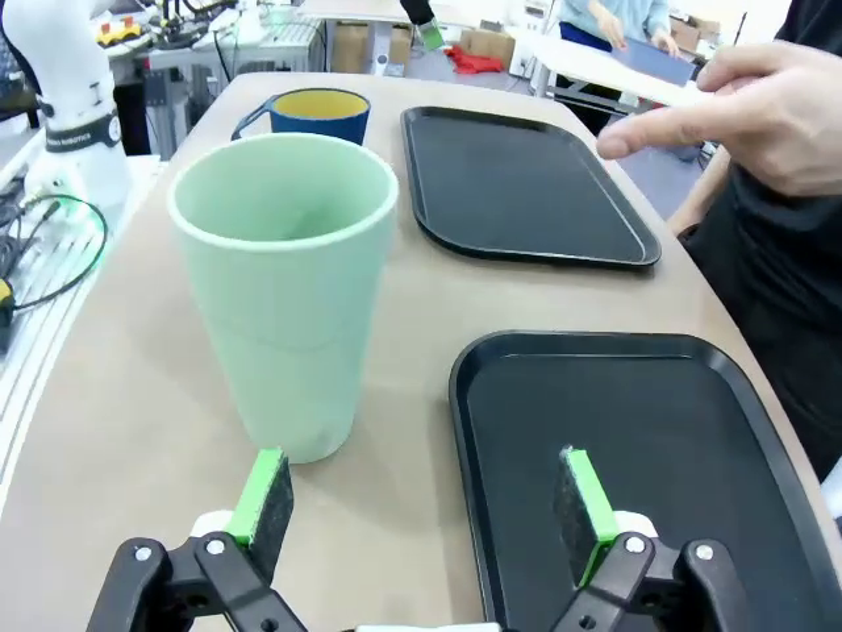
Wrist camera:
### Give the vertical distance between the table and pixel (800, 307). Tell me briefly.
Its height is 2.1 inches.

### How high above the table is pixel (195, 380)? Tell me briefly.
Its height is 0.0 inches.

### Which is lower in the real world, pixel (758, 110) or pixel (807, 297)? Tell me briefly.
It's pixel (807, 297).

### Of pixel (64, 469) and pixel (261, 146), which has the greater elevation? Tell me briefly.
It's pixel (261, 146).

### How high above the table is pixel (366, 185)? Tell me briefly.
Its height is 5.8 inches.

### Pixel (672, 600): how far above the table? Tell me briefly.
It's 6.2 inches up.

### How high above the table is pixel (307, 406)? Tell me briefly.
It's 2.5 inches up.

